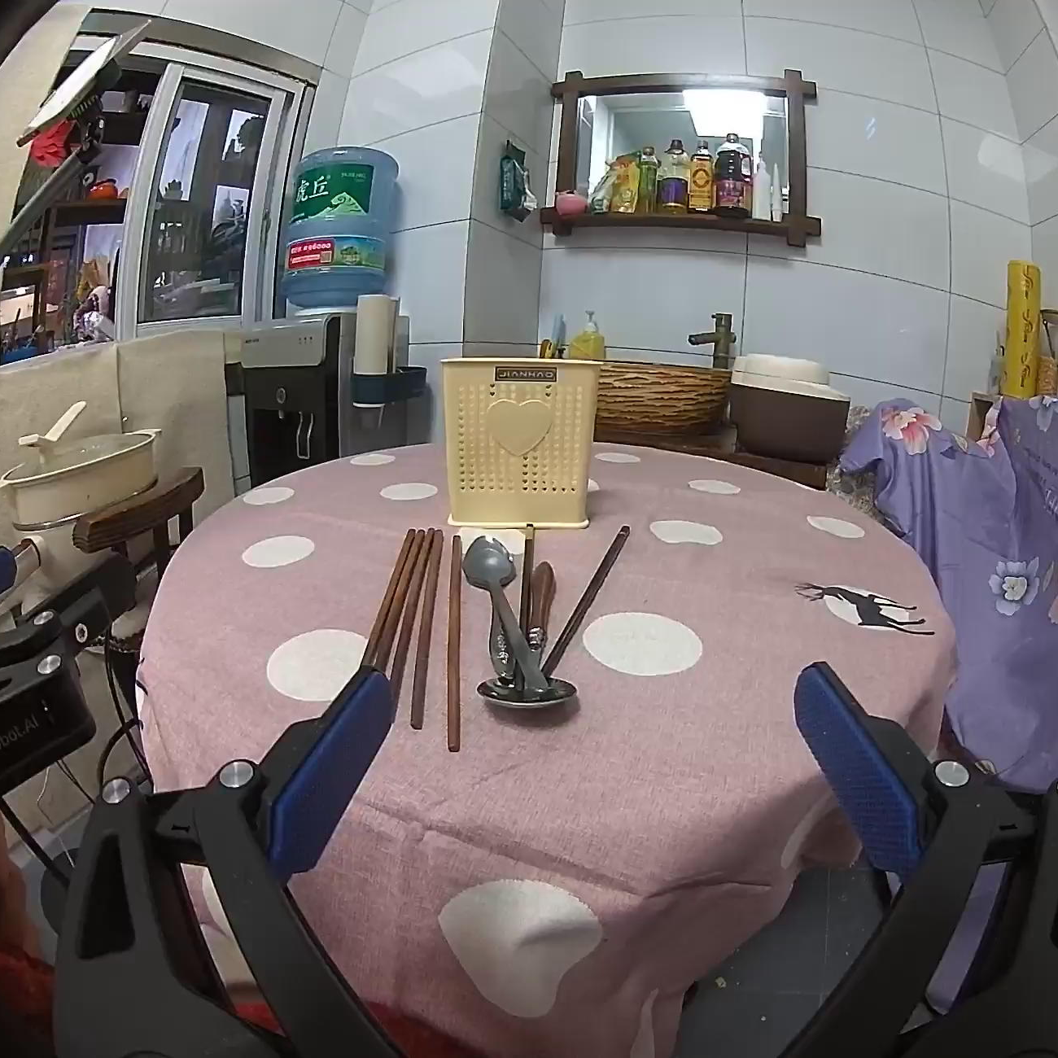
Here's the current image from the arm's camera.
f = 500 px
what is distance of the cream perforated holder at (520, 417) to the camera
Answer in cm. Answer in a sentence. The cream perforated holder at (520, 417) lies at roughly 42.5 centimeters from the camera.
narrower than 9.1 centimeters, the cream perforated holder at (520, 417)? No.
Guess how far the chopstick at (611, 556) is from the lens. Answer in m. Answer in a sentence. The chopstick at (611, 556) is at a depth of 0.404 meters.
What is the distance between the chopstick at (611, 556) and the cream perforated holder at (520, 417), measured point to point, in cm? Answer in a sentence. The distance of the chopstick at (611, 556) from the cream perforated holder at (520, 417) is about 14.4 centimeters.
